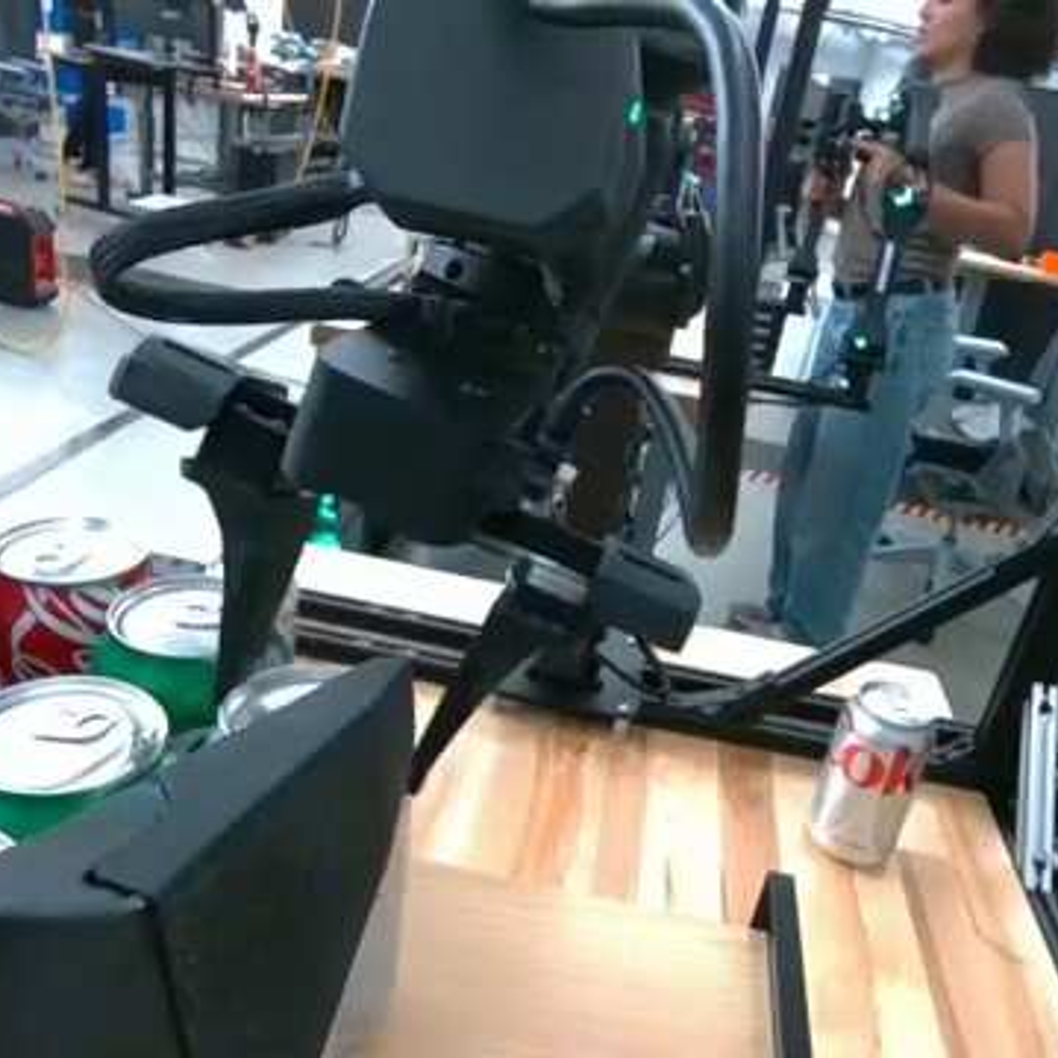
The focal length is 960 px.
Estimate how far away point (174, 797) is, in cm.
7.1
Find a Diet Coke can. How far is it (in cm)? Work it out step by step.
Position in the image: (889, 721)
Endpoints: (840, 860), (901, 685)
Size in pixels = √((901 - 840)² + (860 - 685)²) = 185 px
Real size ≈ 13.1 cm
Depth = focal length · real size / size in pixels = 960 · 13.1 / 185 = 68.0 cm
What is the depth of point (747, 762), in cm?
76.2
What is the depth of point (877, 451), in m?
1.992
